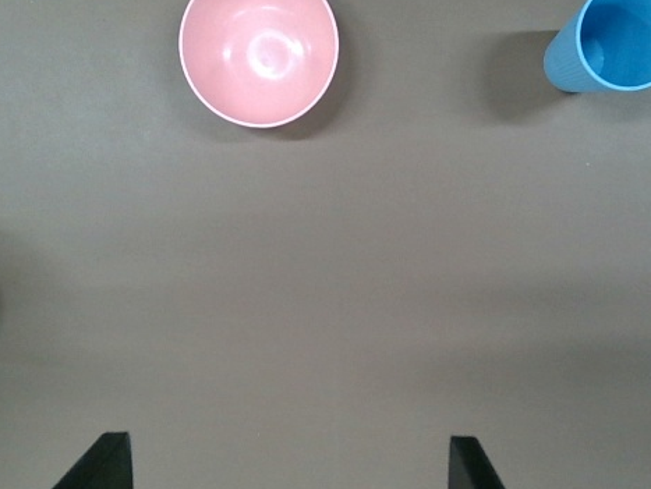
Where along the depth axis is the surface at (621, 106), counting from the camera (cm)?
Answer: About 50.1 cm.
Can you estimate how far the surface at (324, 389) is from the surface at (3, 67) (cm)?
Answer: About 44.5 cm.
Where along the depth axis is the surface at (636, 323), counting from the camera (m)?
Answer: About 0.527 m.
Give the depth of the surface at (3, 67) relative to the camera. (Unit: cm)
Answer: About 52.1 cm.
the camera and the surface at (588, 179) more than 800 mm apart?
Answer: No.
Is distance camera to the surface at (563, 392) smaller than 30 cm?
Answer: No.
